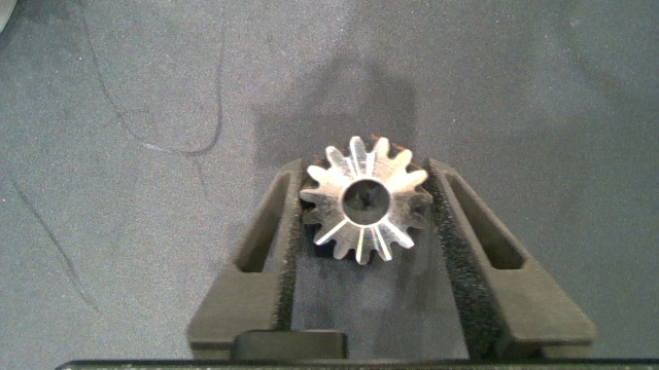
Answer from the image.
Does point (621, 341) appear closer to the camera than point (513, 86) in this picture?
no
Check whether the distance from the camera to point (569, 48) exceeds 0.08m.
yes
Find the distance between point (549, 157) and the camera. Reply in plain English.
0.127m, roughly.
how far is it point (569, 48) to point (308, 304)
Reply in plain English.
Close to 0.140m.
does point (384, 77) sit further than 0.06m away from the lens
yes
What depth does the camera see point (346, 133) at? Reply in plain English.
The depth is 0.125m.
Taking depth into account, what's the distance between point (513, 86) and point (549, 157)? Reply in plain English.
Around 0.031m, point to point.
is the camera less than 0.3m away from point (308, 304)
yes
